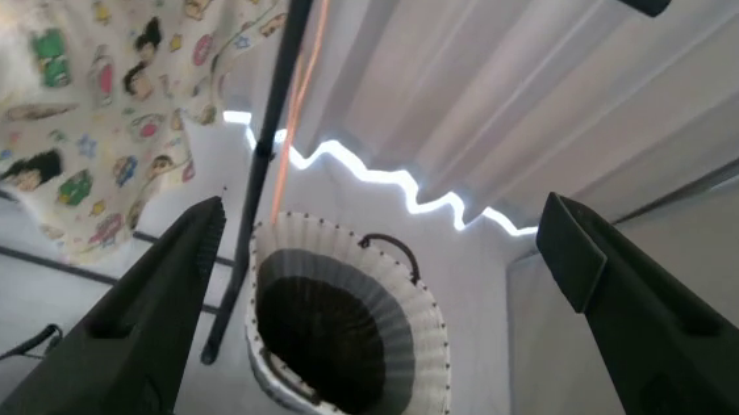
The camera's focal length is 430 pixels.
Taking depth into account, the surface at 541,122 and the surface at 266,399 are 41.4 inches apart.
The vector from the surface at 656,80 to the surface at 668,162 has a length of 10.6 inches.
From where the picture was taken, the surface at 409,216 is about 59.1 inches away.
